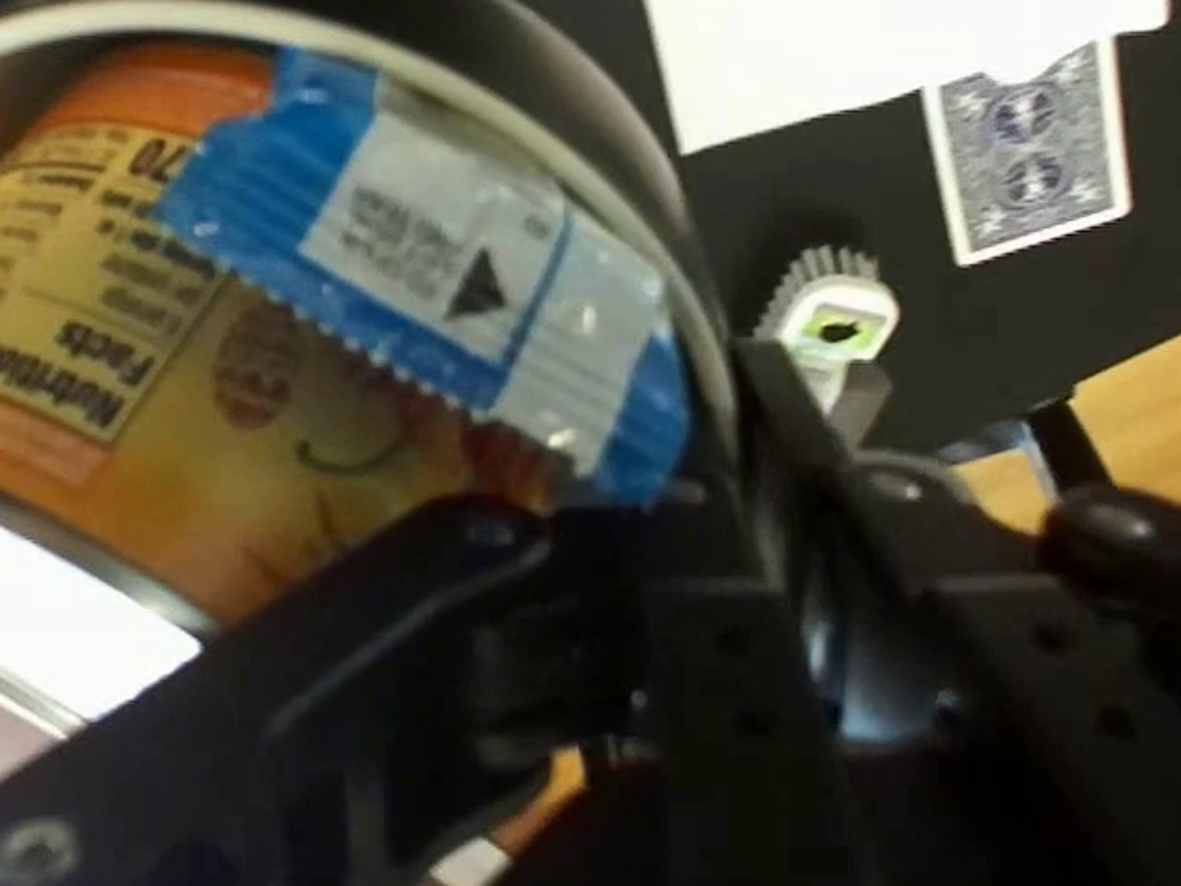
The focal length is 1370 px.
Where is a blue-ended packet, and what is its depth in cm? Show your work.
Location: (347, 193)
Edges: (226, 122), (687, 405)
Size in the image = √((687 - 226)² + (405 - 122)²) = 541 px
Real size ≈ 5.4 cm
Distance from the camera = focal length × real size / size in the image = 1370 × 5.4 / 541 = 13.7 cm
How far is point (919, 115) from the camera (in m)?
0.48
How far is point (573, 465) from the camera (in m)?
0.13
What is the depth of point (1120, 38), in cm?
46.2
